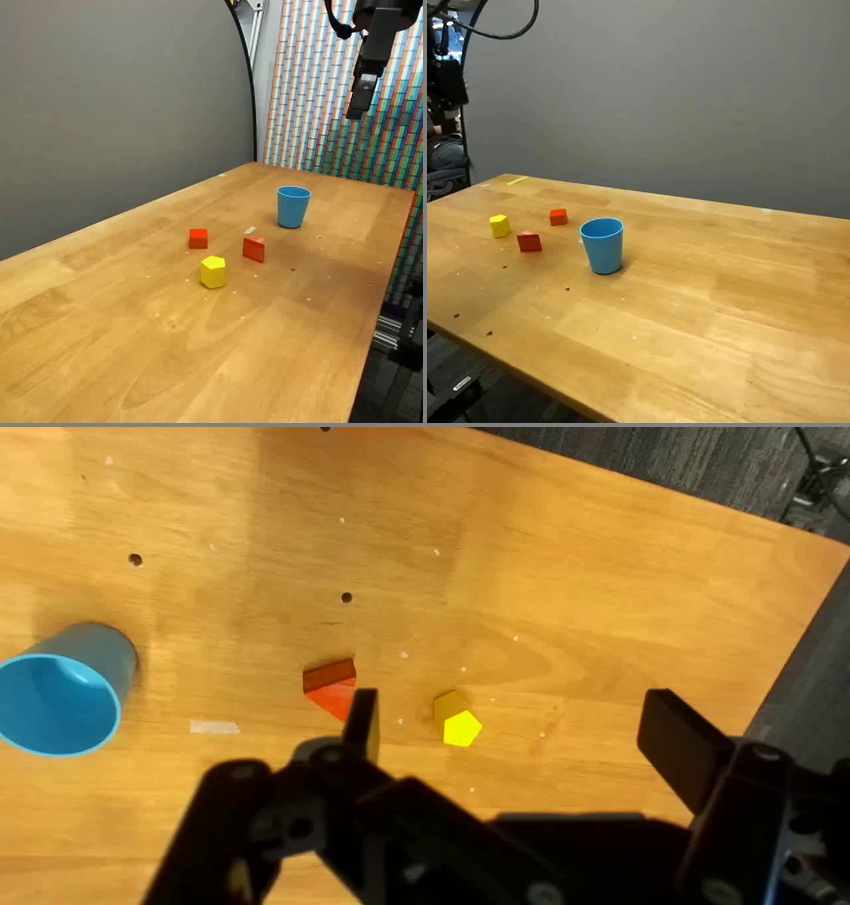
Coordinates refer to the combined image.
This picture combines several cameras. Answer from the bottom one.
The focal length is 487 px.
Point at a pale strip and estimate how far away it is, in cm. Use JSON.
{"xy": [214, 727], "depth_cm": 45.3}
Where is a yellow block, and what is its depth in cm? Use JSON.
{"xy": [457, 720], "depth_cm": 47.5}
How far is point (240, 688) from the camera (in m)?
0.443
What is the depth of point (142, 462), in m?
0.353
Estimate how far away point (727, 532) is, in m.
0.485
